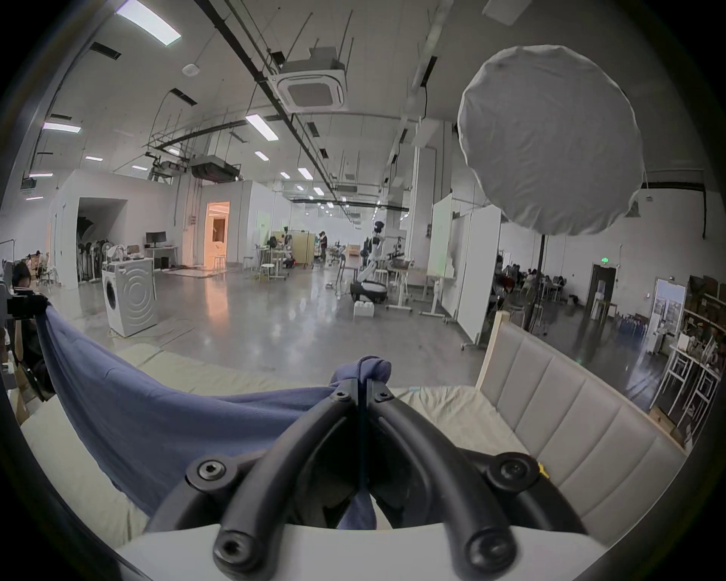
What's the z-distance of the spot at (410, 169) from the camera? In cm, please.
606 cm.
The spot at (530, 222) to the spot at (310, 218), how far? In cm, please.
703 cm.
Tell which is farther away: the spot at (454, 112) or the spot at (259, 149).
The spot at (259, 149).
